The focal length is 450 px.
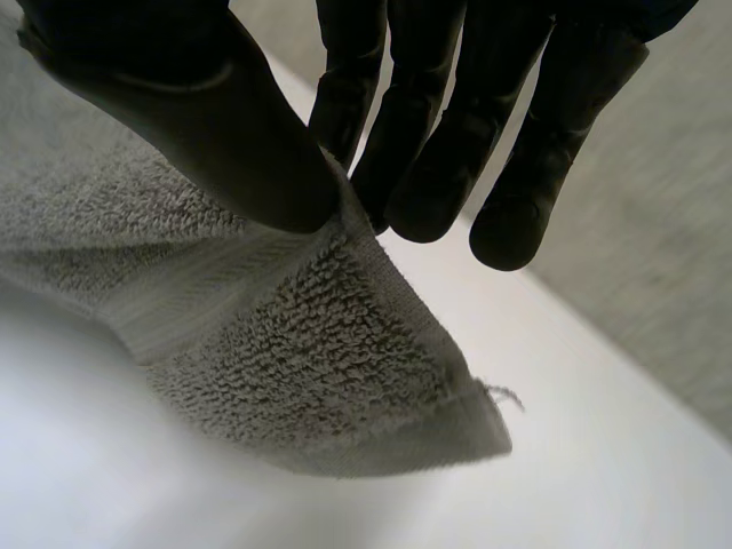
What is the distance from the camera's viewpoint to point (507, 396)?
0.412m

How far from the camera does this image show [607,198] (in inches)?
23.45

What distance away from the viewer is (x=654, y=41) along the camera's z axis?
20.95 inches

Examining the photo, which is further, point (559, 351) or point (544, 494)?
point (559, 351)

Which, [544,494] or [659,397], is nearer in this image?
[544,494]

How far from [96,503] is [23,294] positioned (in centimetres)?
13.1

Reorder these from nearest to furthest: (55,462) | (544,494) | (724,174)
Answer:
(55,462) < (544,494) < (724,174)

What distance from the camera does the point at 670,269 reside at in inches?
22.47

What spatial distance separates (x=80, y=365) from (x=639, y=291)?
632 millimetres

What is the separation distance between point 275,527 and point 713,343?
0.587 metres

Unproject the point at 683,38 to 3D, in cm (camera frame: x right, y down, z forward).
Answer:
(37.1, -26.8, 51.5)

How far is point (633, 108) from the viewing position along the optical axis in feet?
1.828

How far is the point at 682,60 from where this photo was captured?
1.705ft

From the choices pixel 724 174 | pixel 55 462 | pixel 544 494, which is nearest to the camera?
pixel 55 462

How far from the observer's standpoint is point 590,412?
46.1 cm

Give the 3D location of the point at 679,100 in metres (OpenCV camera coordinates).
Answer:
(0.377, -0.202, 0.528)

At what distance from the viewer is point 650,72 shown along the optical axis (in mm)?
540

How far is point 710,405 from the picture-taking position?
1.887 feet

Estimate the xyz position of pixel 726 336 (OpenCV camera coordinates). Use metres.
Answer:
(0.451, 0.082, 0.551)

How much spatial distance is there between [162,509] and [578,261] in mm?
593

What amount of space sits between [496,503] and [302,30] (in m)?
0.828

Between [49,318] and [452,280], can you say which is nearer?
[49,318]
